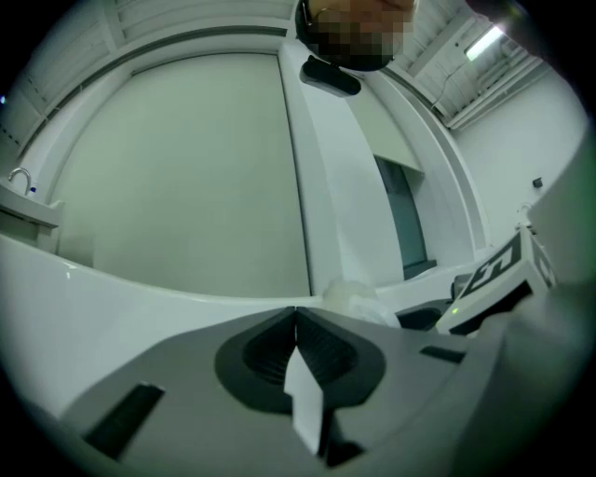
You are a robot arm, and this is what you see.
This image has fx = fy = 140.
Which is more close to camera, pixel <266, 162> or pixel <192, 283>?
pixel <192, 283>
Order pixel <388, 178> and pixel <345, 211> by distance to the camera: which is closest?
pixel <345, 211>
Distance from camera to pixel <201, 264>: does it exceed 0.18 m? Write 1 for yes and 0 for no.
1
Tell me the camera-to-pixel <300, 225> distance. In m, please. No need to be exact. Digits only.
0.46
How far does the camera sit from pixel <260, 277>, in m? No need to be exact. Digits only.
0.40
